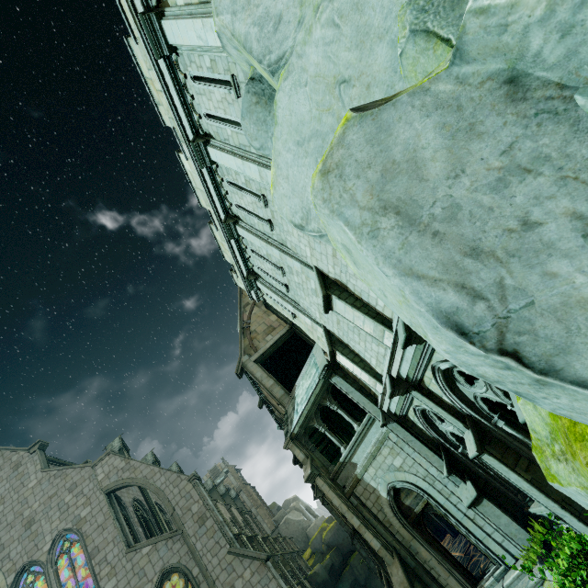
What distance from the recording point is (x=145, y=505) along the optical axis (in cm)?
2395

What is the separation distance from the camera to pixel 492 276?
1.80 metres

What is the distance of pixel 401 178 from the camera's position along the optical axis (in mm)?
2049

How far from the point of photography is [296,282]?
38.7ft

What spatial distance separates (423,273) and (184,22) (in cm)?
849

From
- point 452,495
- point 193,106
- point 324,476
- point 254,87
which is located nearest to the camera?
point 254,87

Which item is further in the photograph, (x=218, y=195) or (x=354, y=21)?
(x=218, y=195)

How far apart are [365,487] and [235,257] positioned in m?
11.8

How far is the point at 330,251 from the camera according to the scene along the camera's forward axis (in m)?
8.32

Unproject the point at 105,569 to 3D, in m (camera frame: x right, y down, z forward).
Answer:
(-11.01, 16.04, 17.14)

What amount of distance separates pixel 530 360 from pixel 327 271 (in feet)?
24.6

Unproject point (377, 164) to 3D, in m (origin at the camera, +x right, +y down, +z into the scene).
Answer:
(0.61, -0.94, 2.14)

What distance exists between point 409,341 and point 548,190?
5507mm

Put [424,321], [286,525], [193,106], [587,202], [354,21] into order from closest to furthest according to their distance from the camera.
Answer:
[587,202], [424,321], [354,21], [193,106], [286,525]

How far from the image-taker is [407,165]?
2.02 meters

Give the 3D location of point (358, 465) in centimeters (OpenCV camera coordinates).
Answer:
(283, 750, 1287)

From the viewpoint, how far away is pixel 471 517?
10.1m

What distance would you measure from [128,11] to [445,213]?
37.0 ft

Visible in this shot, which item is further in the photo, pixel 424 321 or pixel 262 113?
pixel 262 113

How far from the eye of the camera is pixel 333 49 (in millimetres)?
3061

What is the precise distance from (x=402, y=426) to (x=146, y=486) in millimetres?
18028

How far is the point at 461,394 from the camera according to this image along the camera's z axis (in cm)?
818

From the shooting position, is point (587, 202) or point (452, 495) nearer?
point (587, 202)
